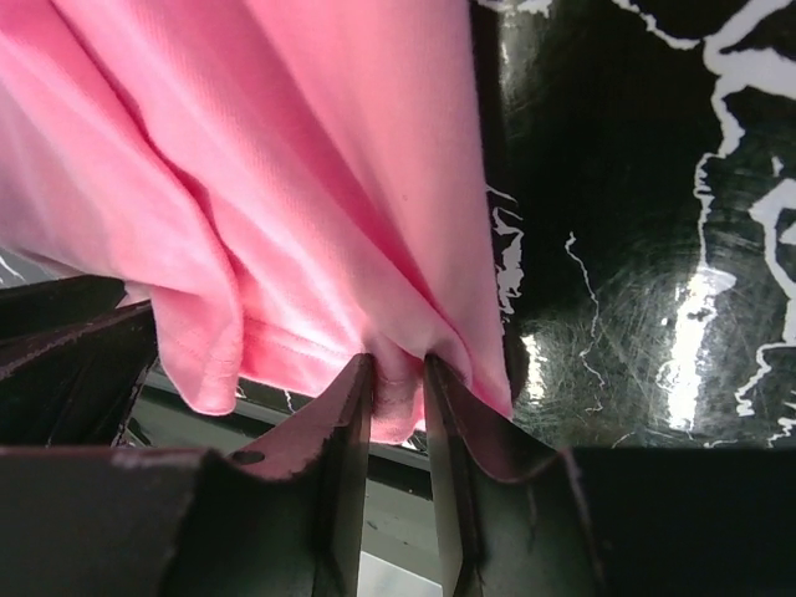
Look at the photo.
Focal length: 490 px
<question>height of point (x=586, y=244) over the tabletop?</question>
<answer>Around 0.0cm</answer>
